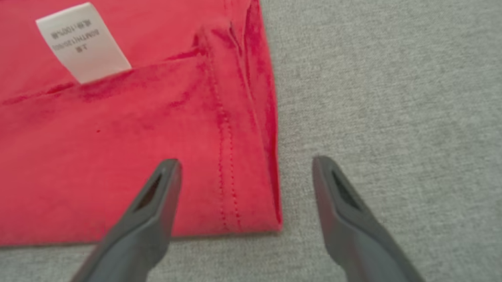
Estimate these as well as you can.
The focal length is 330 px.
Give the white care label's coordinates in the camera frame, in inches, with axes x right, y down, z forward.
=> (-2.6, -1.8, 5.3)
